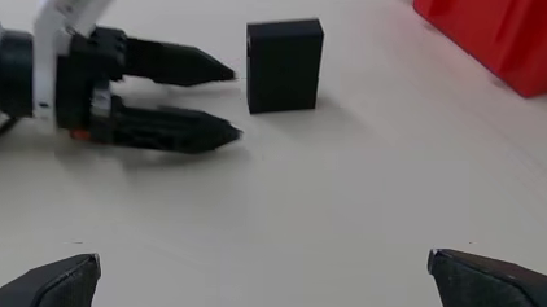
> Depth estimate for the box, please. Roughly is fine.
32 cm.
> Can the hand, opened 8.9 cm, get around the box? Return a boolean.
true
